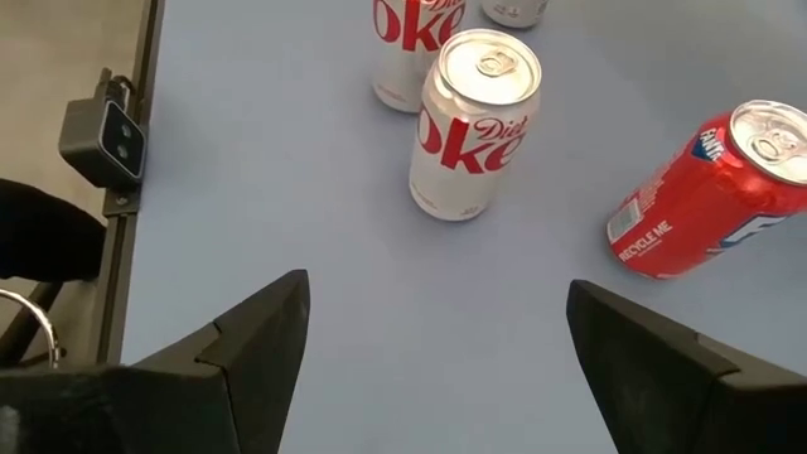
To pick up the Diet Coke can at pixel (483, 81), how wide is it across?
About 2.3 inches
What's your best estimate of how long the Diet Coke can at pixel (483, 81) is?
About 4.9 inches
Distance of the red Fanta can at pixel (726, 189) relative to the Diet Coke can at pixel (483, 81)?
About 5.4 inches
